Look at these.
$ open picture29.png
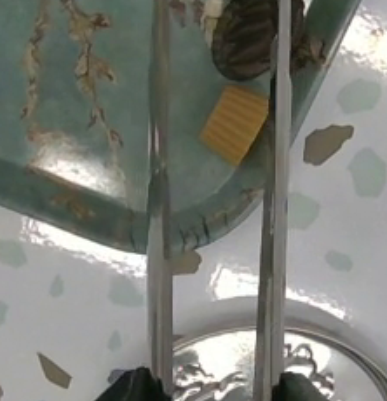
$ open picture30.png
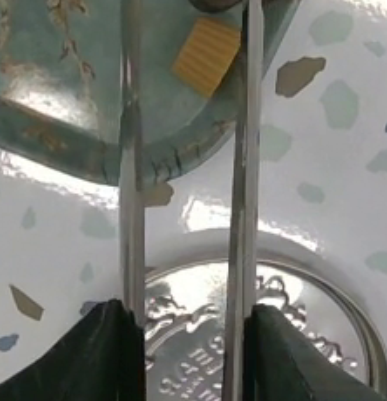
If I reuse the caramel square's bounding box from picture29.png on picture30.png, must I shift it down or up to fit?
Up
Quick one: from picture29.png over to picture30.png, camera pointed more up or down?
Down
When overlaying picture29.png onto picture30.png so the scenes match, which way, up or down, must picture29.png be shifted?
Up
